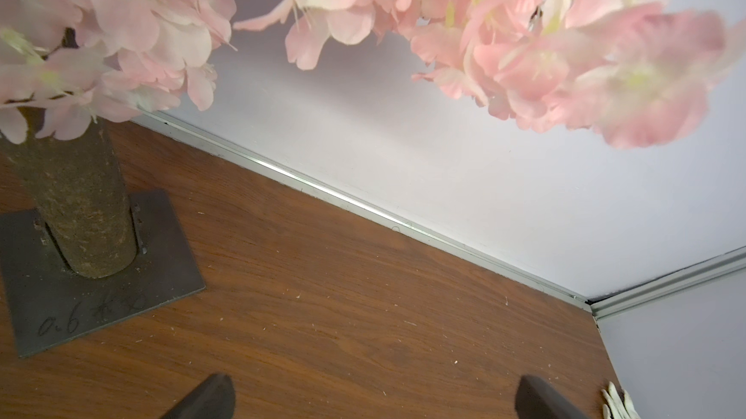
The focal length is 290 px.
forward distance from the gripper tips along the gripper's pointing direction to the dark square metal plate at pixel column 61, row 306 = 13.7 cm.
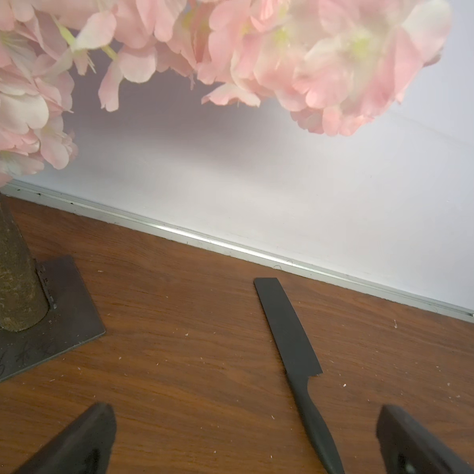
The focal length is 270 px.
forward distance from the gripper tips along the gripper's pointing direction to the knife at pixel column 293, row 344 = 25.3 cm.
